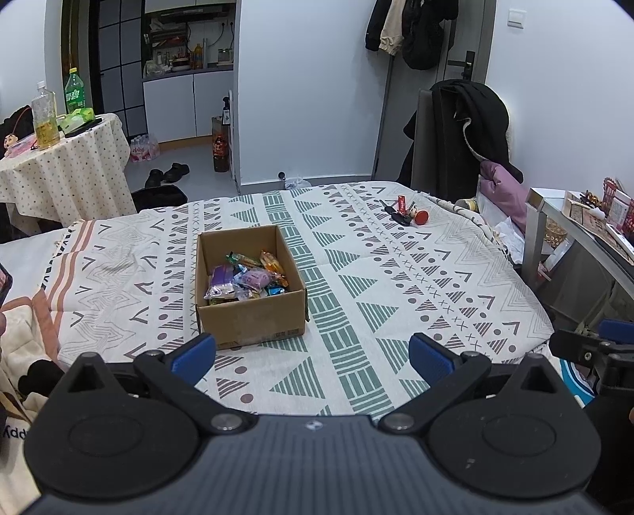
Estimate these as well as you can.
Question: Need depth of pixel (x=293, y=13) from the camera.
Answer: 47.2 inches

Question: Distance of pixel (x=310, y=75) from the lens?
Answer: 58.6 inches

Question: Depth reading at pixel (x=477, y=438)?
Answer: 1.9 inches

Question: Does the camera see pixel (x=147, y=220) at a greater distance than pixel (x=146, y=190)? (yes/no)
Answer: No

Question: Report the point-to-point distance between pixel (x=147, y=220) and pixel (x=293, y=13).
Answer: 55.2 inches

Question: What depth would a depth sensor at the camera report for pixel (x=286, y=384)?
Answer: 15.9 inches

